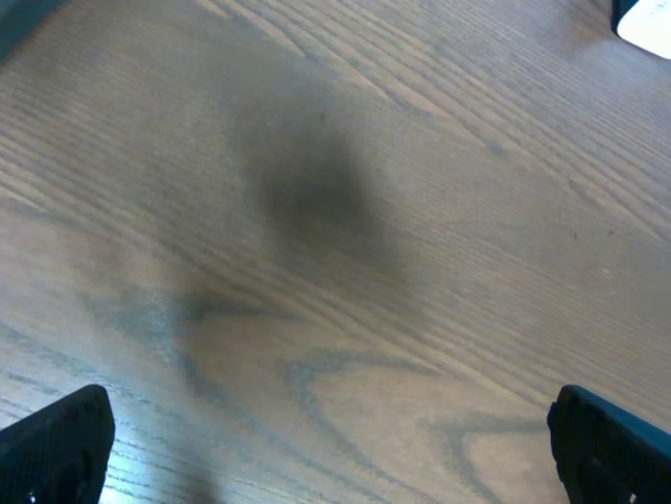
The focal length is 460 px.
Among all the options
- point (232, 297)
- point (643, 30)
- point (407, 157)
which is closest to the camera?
point (232, 297)

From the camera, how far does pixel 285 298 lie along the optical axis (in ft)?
0.936

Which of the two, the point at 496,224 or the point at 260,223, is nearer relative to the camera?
the point at 260,223

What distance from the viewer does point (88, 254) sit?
257 mm

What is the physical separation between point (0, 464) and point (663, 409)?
427 mm

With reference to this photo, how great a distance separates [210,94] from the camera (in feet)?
0.991

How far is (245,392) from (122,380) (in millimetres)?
68

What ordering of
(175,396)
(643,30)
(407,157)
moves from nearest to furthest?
(175,396)
(407,157)
(643,30)

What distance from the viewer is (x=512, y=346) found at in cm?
32.6

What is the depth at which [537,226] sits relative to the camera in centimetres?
35.8

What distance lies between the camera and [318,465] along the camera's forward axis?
268mm

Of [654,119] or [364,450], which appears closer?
[364,450]

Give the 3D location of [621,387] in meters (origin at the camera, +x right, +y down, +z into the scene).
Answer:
(0.218, 0.103, 0.346)

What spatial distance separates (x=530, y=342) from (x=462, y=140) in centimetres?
16.0

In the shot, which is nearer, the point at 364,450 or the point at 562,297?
the point at 364,450

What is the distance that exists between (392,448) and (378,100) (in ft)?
0.799

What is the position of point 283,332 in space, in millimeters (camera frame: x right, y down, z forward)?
(-33, 50, 280)

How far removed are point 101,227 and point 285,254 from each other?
0.362 ft

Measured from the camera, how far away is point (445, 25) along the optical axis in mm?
379

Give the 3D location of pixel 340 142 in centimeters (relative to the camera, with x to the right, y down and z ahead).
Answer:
(0.3, -7.8, 32.3)

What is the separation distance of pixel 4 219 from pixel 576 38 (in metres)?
0.481

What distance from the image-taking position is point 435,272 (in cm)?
32.2

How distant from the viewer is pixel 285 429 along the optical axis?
0.267 meters
